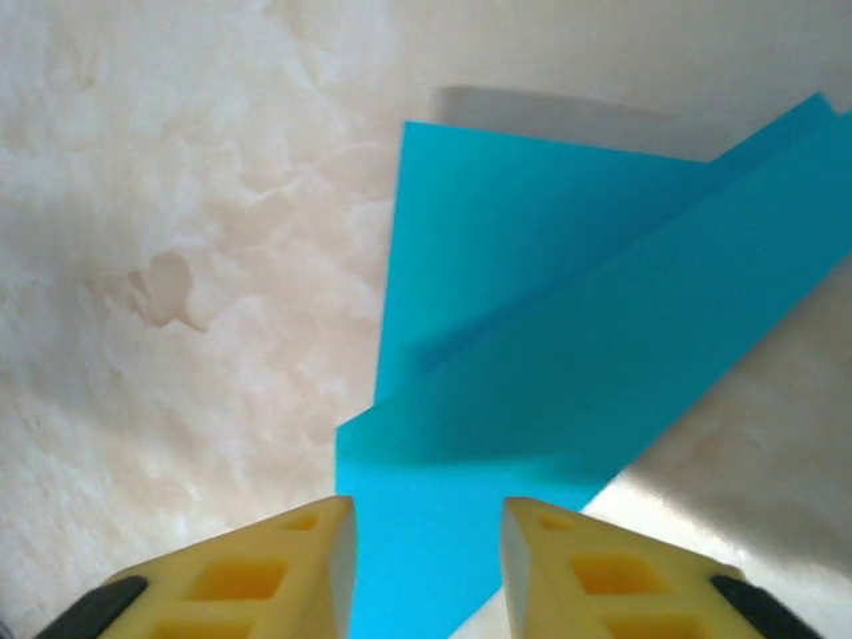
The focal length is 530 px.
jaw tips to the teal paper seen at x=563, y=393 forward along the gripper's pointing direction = 0.7 centimetres
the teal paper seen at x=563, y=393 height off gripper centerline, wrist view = Up by 2.3 centimetres
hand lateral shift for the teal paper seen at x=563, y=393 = Right by 2.3 centimetres
